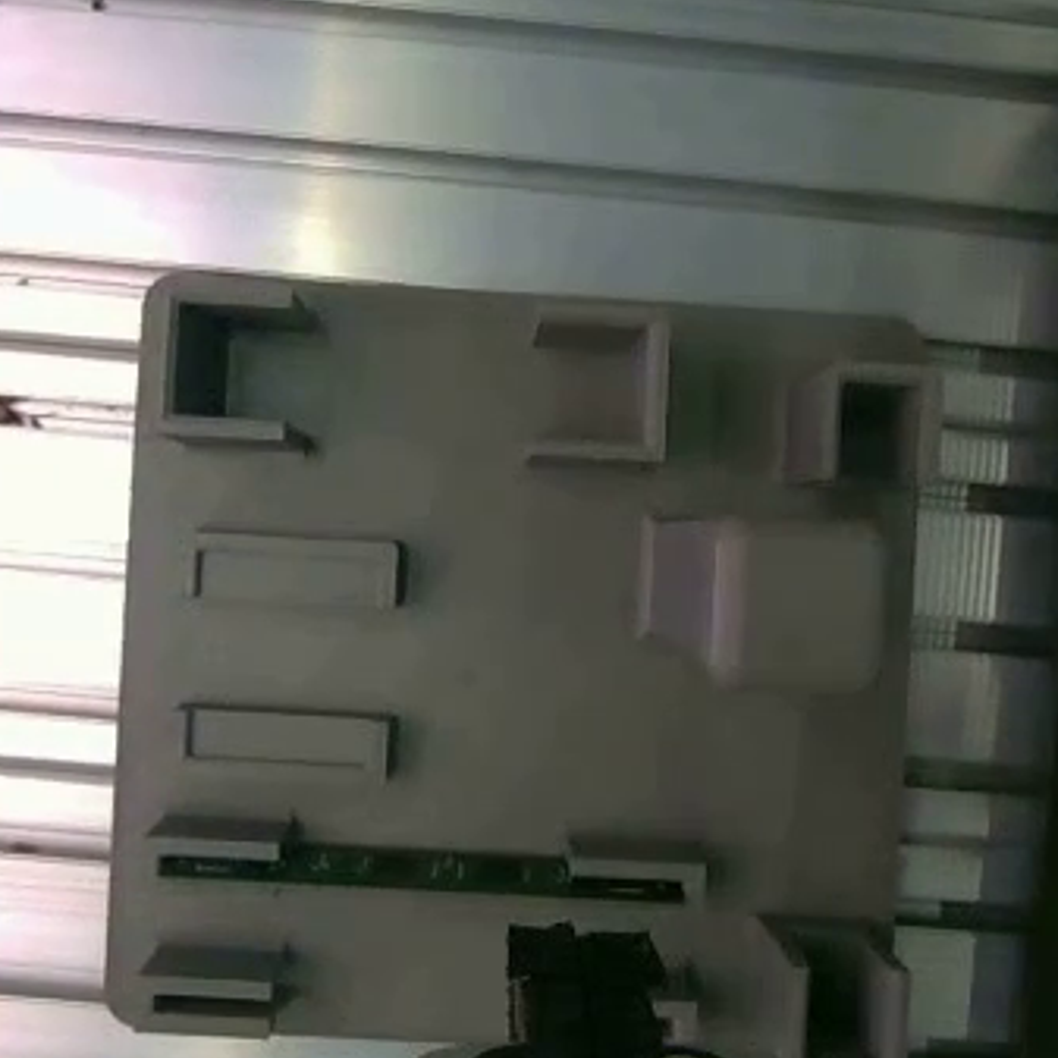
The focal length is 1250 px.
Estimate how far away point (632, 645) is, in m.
0.34
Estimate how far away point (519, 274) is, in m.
0.35
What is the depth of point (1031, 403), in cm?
35.3
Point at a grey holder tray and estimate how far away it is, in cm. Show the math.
Location: (447, 648)
Edge pixels: (124, 649), (905, 693)
Apparent span = sqrt((905 - 124)**2 + (693 - 649)**2) = 782 px
True span ~ 21.6 cm
Depth = focal length * true span / apparent span = 1250 * 21.6 / 782 = 34.5 cm
